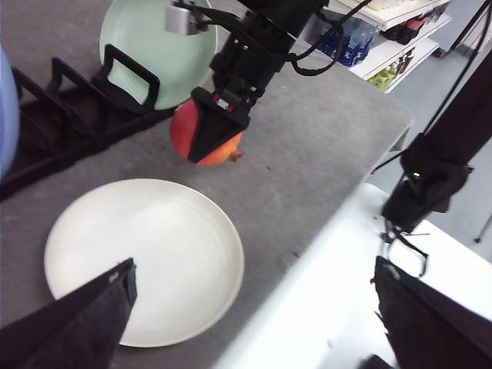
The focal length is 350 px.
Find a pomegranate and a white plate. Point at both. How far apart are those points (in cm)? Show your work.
Pomegranate: pixel (183, 124), depth ≈ 41.8 cm
White plate: pixel (181, 241), depth ≈ 42.0 cm
Difference in the image plane ≈ 14.0 cm
Depth difference = 42.0 − 41.8 = 0.2 cm
Distance = √(difference in the image plane² + depth difference²) = √(14.0² + 0.2²) = 14.0 cm
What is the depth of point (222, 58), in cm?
37.9
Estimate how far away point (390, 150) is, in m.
0.779
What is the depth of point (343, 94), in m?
0.842
